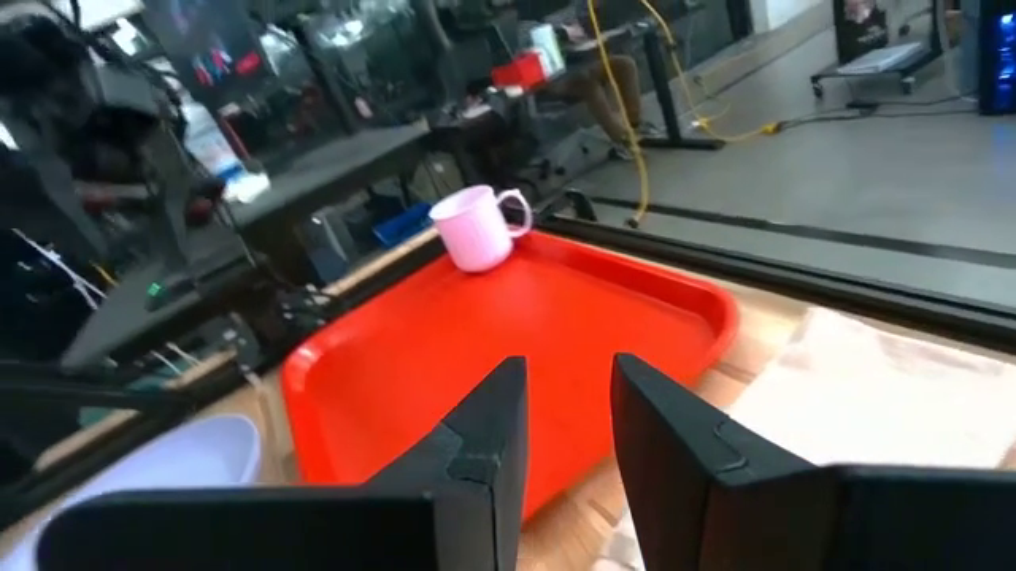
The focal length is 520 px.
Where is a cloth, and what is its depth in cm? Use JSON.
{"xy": [881, 381], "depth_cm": 30.6}
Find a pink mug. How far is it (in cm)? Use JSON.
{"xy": [473, 224], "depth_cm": 63.5}
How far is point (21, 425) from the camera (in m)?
0.70
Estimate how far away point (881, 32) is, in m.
2.85
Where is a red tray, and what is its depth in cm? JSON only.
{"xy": [524, 340], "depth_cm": 50.4}
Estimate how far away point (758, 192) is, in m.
2.38
